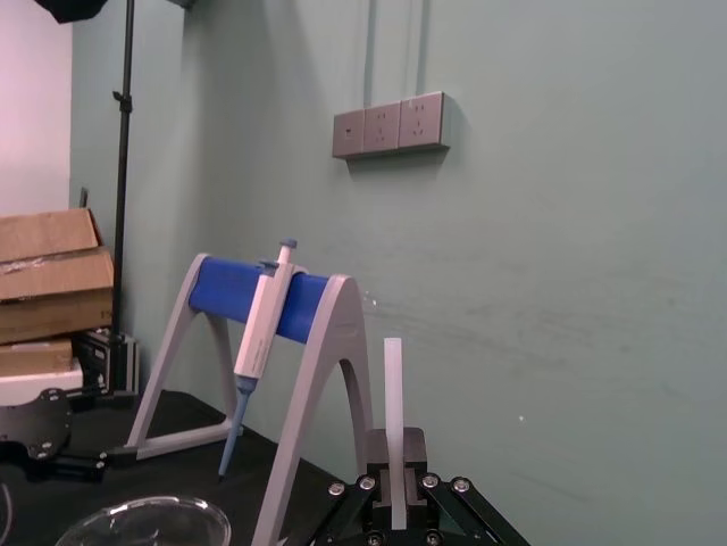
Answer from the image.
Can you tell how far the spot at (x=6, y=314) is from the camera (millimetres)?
Roughly 1583 mm.
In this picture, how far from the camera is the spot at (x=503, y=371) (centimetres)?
Roughly 71.0 cm.
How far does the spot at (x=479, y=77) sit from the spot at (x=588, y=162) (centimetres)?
Roughly 24.1 cm.
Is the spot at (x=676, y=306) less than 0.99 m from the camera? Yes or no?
Yes.
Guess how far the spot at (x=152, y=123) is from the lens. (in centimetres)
Roughly 162.8 cm.
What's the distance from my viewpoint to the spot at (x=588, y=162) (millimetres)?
Roughly 627 mm.
